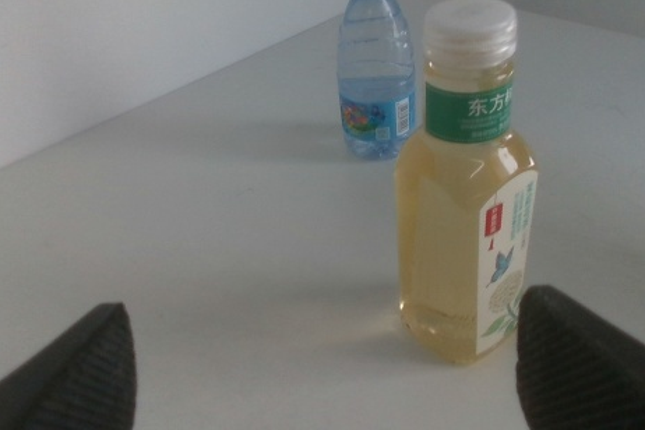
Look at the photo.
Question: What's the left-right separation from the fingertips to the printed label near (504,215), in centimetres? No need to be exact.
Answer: That's 9 cm right.

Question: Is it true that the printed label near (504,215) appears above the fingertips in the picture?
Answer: Yes.

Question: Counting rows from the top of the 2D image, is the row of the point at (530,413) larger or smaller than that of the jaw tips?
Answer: The row number is larger for the point at (530,413).

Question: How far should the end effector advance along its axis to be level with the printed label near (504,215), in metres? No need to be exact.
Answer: 0.17 m or so.

